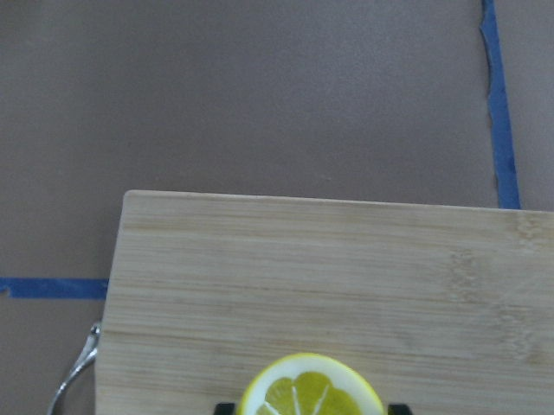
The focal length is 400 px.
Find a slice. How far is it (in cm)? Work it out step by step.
Position in the image: (305, 384)
Opposite edges: (250, 384), (369, 384)
Span in pixels = 369 - 250 = 119 px
Physical span ≈ 4.2 cm
Depth = focal length × physical span / span in pixels = 400 × 4.2 / 119 = 14.1 cm
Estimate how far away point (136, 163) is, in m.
0.21
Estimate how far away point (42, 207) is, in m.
0.21
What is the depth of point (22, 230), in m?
0.21
